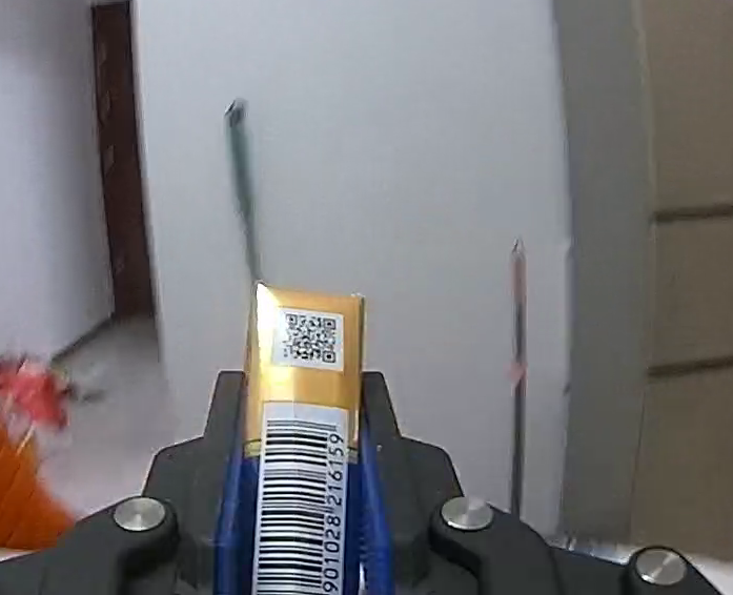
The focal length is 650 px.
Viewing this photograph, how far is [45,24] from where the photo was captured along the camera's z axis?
125.79 inches

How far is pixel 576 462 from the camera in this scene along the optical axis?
142.7 centimetres

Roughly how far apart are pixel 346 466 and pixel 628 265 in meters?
1.065

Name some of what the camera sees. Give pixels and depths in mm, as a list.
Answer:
- barcode (301,532): 91 mm

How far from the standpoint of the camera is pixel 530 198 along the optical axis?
1409mm

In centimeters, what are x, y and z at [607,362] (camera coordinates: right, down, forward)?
(47.1, 13.3, 120.1)

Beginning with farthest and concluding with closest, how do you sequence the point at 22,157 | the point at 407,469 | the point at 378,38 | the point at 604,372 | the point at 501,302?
the point at 22,157 > the point at 501,302 > the point at 378,38 > the point at 604,372 > the point at 407,469

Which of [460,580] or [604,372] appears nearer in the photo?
[460,580]

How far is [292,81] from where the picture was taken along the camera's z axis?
4.441 ft

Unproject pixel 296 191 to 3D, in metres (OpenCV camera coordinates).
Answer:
(-0.154, -0.232, 1.408)

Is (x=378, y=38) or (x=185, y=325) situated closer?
(x=378, y=38)

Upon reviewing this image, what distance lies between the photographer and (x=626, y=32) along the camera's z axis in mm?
906

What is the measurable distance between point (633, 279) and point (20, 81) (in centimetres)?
320.0

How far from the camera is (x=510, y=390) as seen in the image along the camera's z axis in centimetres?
150.7

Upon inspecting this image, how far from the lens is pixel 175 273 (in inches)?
56.90

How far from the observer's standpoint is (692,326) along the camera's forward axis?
0.959 m

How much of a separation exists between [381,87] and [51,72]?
2842 millimetres

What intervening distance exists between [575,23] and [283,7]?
634 millimetres
